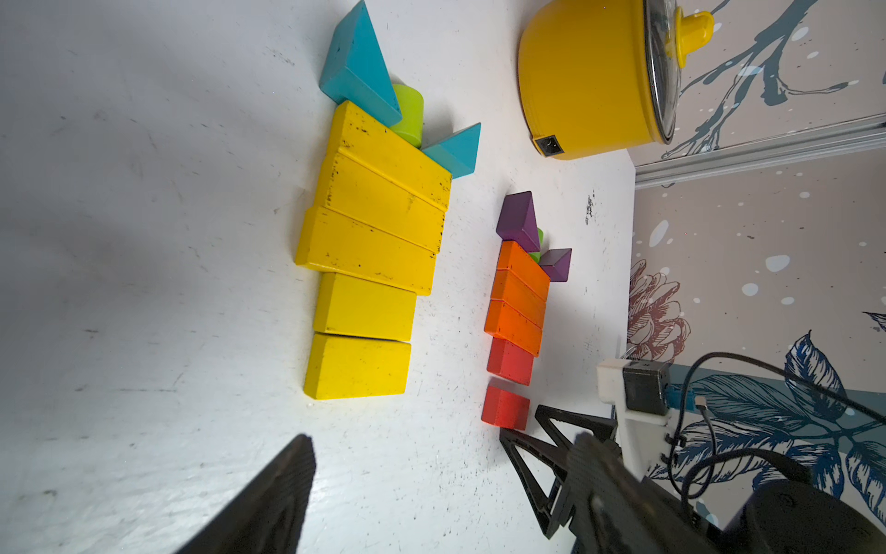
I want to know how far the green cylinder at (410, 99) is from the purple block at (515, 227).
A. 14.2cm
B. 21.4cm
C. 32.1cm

A. 14.2cm

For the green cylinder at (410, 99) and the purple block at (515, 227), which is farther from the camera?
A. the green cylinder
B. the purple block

B. the purple block

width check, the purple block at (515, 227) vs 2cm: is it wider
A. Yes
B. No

A. Yes

